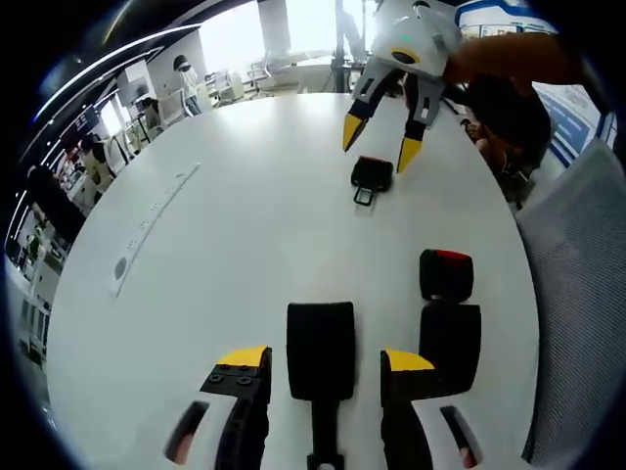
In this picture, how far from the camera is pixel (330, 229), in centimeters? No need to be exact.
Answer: 22 cm
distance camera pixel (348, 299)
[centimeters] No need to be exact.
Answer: 18 cm
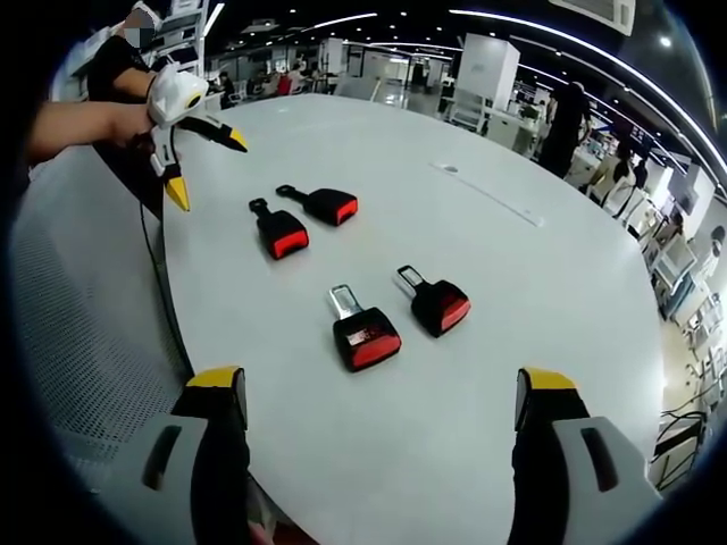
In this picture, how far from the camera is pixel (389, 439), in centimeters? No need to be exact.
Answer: 17 cm
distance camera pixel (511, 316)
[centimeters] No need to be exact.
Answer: 28 cm
